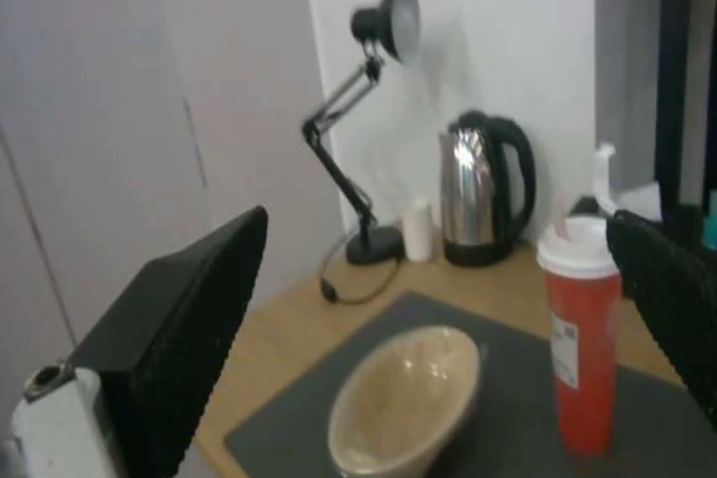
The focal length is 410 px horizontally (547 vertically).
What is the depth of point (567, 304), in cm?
41.0
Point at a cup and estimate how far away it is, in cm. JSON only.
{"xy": [584, 281], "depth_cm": 39.2}
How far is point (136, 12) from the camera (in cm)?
100.2
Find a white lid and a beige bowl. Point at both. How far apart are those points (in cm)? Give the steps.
White lid: pixel (584, 256), depth ≈ 39.0 cm
Beige bowl: pixel (402, 403), depth ≈ 51.8 cm
Gap in the image plane ≈ 23.0 cm
Depth gap = 51.8 - 39.0 = 12.8 cm
Total distance = √(gap in the image plane² + depth gap²) = √(23.0² + 12.8²) = 26.3 cm
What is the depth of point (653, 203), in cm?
67.5
